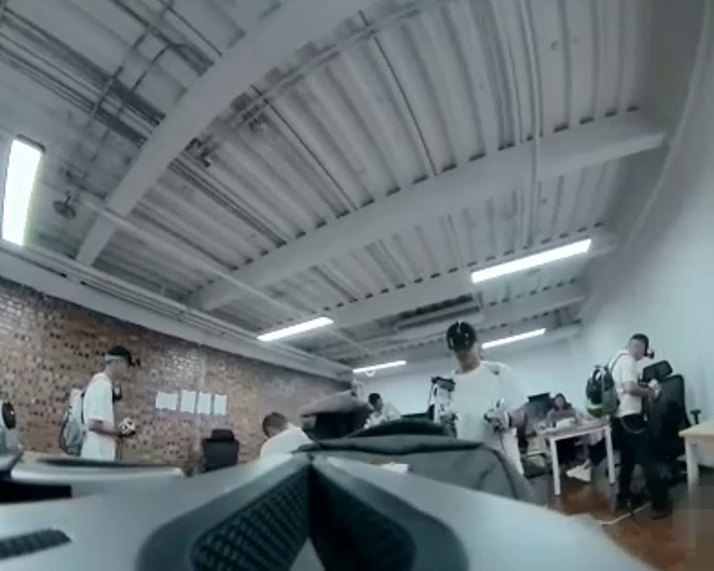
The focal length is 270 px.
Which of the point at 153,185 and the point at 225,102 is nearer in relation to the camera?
the point at 225,102

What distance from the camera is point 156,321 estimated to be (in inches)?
117.09

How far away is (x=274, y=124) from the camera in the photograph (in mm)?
1699

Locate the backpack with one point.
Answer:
(430, 450)

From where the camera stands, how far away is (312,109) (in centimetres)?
167.0

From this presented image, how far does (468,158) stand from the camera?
85.15 inches

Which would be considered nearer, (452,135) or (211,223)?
(452,135)

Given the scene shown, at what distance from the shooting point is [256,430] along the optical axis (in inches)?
152.20

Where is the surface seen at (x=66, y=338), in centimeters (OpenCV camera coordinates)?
(-309.2, 49.2, 190.7)

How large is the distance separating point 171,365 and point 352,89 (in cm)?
365.5

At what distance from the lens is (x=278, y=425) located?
1.693m

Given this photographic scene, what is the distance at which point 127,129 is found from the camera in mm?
1404

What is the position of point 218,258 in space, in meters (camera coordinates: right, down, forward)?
(-1.572, -0.339, 2.877)

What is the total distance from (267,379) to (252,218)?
10.383 ft

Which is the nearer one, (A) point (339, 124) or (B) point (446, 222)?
(A) point (339, 124)

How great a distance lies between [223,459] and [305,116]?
364.1 cm

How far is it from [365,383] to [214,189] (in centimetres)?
433.5

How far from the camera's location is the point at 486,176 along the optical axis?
2068 millimetres
